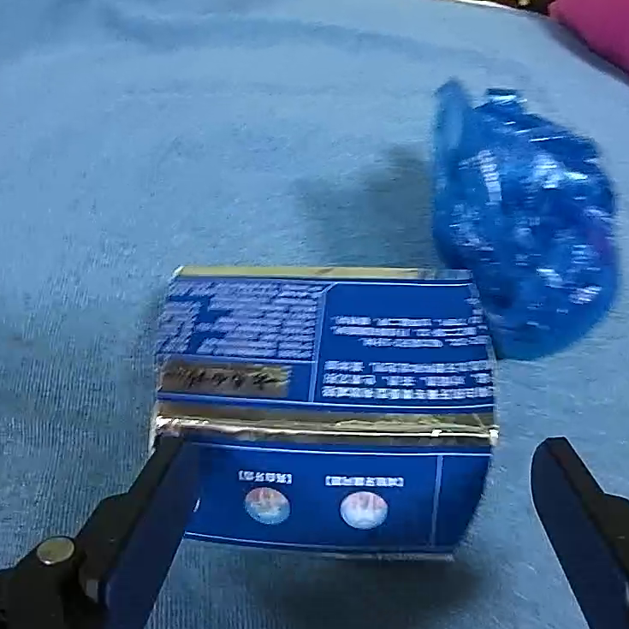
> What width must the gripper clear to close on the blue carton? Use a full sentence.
The blue carton is approximately 82 millimetres in width.
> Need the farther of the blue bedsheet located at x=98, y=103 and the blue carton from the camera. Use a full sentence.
Seen from the camera, of the blue bedsheet and the blue carton the further one is the blue bedsheet.
